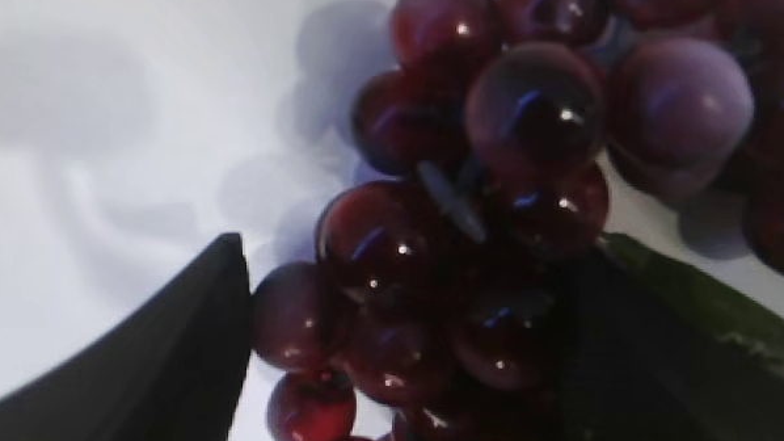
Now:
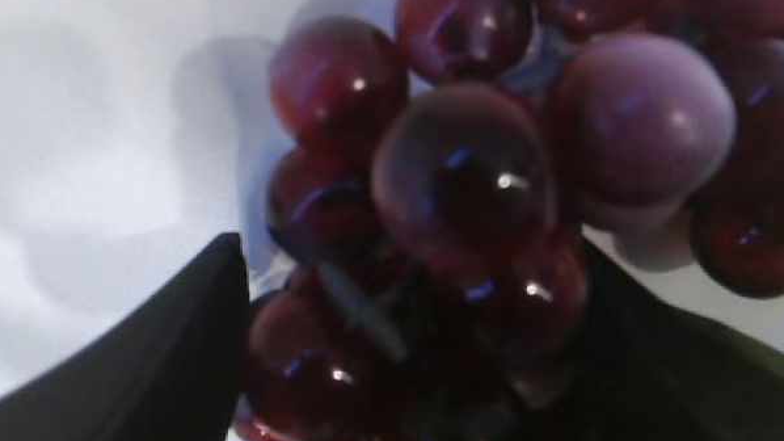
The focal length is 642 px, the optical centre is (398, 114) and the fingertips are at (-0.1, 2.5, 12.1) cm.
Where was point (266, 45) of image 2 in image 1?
[381, 9]
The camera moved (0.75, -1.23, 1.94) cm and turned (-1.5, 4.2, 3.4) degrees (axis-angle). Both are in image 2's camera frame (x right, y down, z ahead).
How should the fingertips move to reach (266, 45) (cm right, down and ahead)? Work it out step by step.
In image 1: (381, 9)
Lens distortion: small
Without the rotation = (381, 9) rotated by (1.5, -4.2, -3.4) degrees = (327, -6)
Shift in x = 327 - 266 = 61 px
Pixels from centre = 327 - 398 = -71 px
Depth = (focal length × move right - pixels from centre × move ahead) / shift = (642 × 0.75 - (-71) × 1.94) / 61 = (481.5 - (-137.74)) / 61 = 619.24 / 61 = 10.2 cm
Right of the camera = (x - centre x) × depth / focal length = (266 - 398) × 10.2 / 642 = -2.1 cm
Down from the camera = (y - centre y) × depth / focal length = (45 - 114) × 10.2 / 642 = -1.1 cm
Offset = (right, down, depth) - fingertips = (-2.1, -1.1, 10.2) - (-0.1, 2.5, 12.1) = (-2.0, -3.6, -1.9) cm
Between the fingers? no
